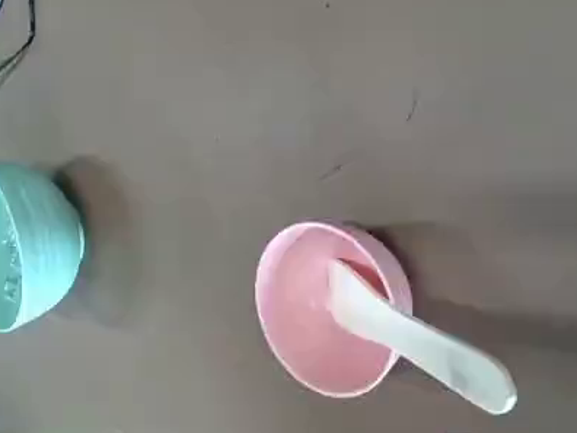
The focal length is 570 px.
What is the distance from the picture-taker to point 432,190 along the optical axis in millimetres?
366

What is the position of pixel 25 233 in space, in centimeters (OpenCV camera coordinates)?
(-26.5, 1.8, 58.3)

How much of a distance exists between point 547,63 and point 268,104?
0.707ft

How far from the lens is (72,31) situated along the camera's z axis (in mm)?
632

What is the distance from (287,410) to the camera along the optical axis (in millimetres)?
493

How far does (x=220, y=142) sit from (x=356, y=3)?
0.173 meters

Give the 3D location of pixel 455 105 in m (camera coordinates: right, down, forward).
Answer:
(0.103, -0.069, 0.347)

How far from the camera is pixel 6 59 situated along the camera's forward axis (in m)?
0.748

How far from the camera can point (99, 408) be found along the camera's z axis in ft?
2.422

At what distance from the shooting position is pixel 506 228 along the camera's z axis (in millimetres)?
335

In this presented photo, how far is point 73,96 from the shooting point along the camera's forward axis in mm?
652

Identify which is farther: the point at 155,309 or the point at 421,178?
the point at 155,309

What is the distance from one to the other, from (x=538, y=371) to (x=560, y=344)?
23mm

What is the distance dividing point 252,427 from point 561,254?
339 mm

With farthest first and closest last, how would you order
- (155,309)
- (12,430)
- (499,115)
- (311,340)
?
1. (12,430)
2. (155,309)
3. (311,340)
4. (499,115)

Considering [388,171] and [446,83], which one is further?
[388,171]

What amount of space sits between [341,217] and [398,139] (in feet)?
0.248

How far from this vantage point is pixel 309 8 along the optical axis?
41.1 cm

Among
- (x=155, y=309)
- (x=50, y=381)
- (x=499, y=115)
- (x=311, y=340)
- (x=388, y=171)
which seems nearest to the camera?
(x=499, y=115)

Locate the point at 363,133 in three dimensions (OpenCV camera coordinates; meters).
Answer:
(0.053, -0.058, 0.395)

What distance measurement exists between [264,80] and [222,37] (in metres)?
0.060

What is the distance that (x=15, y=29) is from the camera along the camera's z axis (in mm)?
719

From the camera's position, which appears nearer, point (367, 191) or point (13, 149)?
point (367, 191)
